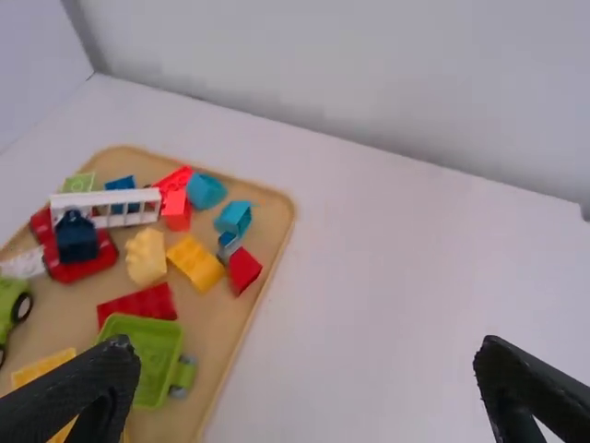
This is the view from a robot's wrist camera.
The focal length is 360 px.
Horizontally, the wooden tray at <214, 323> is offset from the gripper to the left.
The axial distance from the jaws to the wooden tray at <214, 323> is 20 cm.
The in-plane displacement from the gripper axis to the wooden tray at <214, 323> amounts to 8 cm to the left and 16 cm down.
